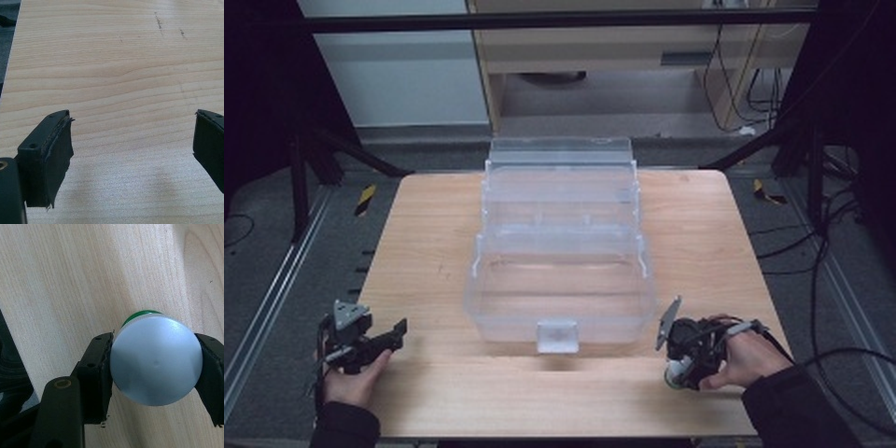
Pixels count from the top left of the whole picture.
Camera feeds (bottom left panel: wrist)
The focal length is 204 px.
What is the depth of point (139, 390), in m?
0.086
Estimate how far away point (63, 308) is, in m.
0.135
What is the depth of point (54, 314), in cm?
13.5
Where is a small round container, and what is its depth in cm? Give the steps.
Position in the image: (155, 364)
Edges: (110, 359), (202, 359)
Size in pixels = 202 - 110 = 92 px
Actual size: about 3.9 cm
Distance = focal length * actual size / size in pixels = 204 * 3.9 / 92 = 8.6 cm
